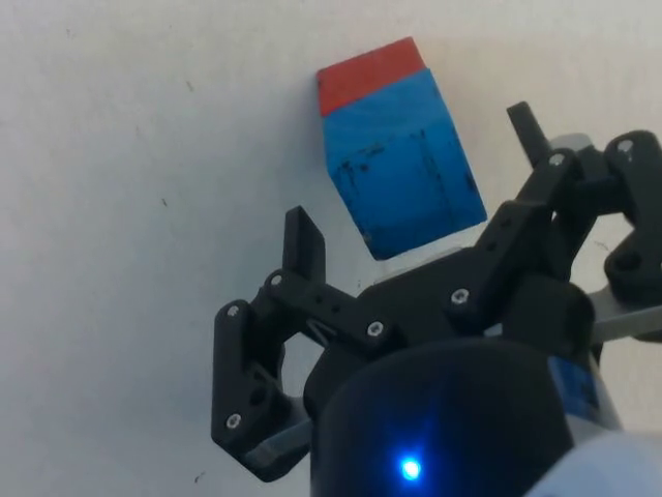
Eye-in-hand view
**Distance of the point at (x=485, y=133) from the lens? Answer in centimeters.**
33.7

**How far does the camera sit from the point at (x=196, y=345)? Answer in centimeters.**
41.5

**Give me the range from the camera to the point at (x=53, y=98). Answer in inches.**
12.5

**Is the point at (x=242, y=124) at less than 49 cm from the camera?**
Yes.

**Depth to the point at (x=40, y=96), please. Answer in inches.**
12.5

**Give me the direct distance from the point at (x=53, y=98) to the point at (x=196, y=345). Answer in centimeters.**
17.5

